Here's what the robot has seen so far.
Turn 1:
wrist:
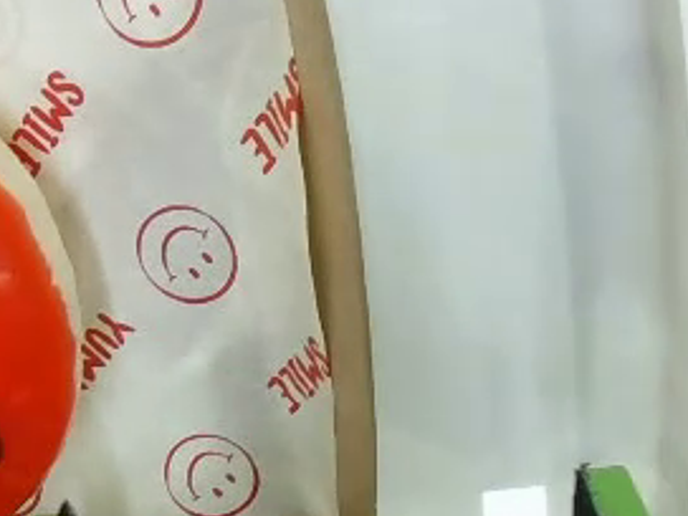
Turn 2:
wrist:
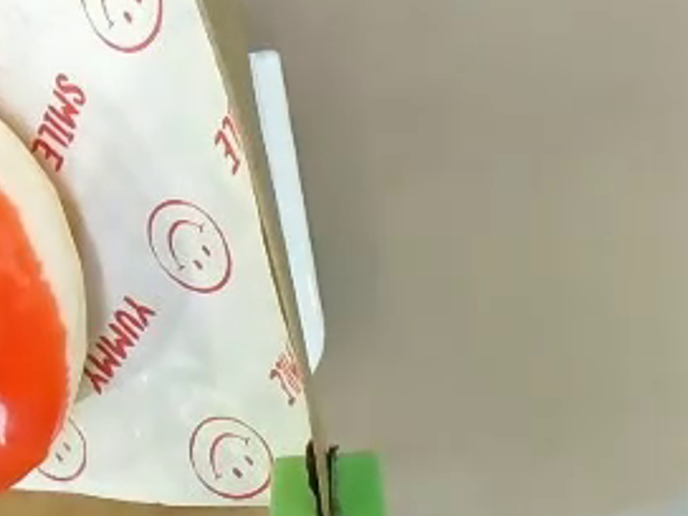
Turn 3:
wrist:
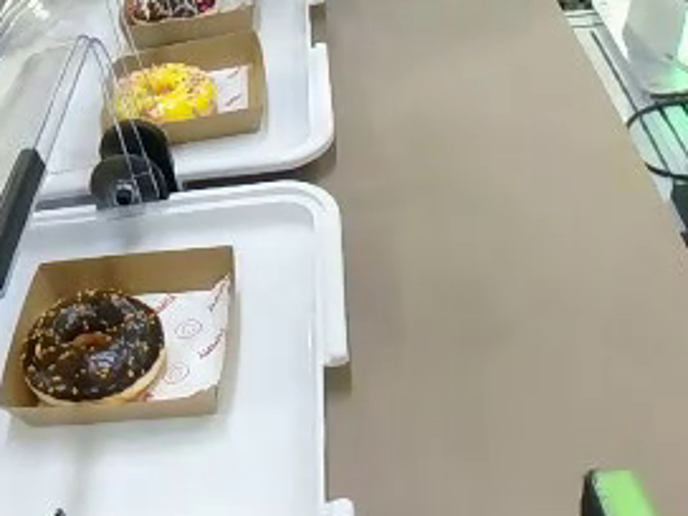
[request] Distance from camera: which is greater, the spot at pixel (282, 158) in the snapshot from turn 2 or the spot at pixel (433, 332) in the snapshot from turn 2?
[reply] The spot at pixel (433, 332) in the snapshot from turn 2
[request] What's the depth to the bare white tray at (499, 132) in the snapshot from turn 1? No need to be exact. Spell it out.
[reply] One hundred forty-one millimetres
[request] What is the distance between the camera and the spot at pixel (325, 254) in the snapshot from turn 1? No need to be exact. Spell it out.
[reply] One hundred forty-one millimetres
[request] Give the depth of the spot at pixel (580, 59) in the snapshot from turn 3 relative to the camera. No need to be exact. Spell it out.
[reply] Eight hundred fifteen millimetres
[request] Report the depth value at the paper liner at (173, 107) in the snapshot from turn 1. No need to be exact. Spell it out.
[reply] One hundred forty millimetres
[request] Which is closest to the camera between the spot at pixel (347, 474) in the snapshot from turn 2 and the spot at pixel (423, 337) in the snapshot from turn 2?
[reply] The spot at pixel (347, 474) in the snapshot from turn 2
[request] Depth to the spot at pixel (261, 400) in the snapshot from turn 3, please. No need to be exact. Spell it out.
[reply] Five hundred forty-five millimetres
